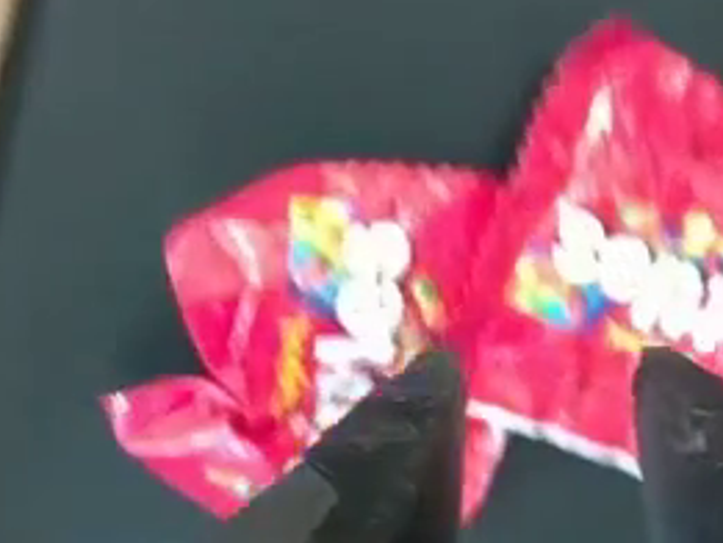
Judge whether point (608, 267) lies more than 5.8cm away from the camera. Yes
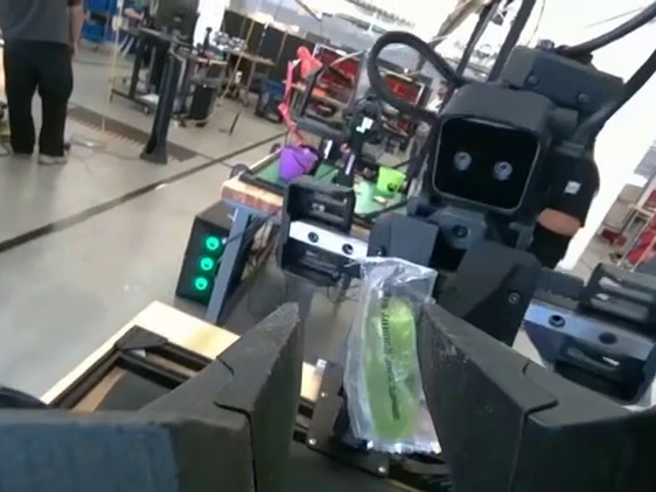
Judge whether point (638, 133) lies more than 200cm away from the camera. Yes
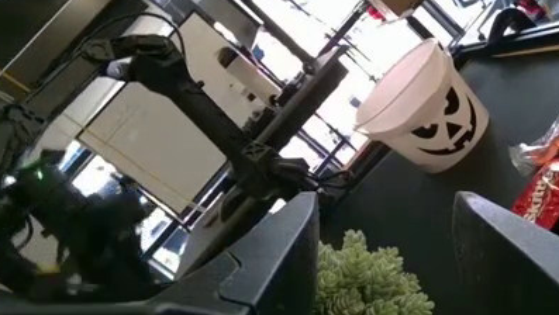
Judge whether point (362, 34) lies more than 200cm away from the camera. Yes
